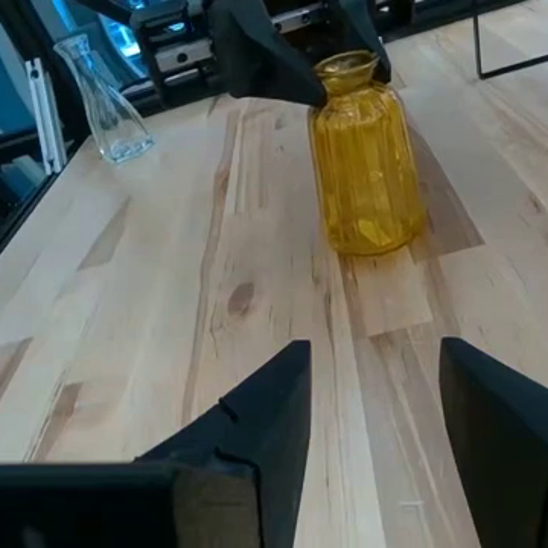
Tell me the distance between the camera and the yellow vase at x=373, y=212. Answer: 28.7 centimetres
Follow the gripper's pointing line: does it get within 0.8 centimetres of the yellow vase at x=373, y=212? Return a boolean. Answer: false
